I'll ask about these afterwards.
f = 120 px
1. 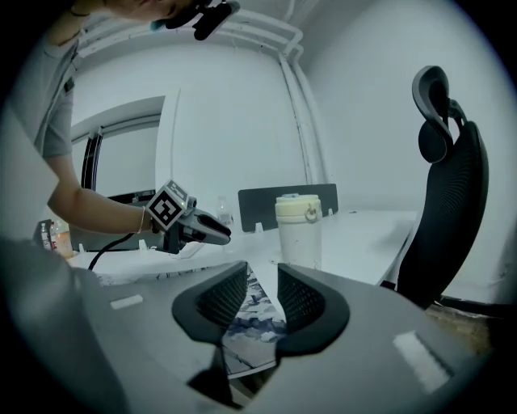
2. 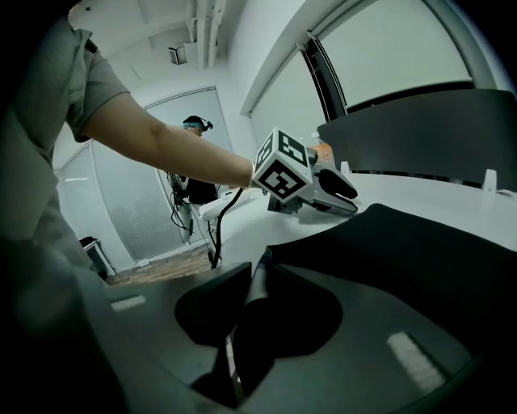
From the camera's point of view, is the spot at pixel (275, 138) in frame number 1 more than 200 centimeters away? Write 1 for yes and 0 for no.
0

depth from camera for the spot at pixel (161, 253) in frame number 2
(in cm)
160.6 centimeters.

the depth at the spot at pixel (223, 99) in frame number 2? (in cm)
147.8 centimeters.

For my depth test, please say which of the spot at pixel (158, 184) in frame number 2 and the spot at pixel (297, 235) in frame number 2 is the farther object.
The spot at pixel (158, 184) in frame number 2.

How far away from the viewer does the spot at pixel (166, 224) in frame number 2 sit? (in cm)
157.2 centimeters.

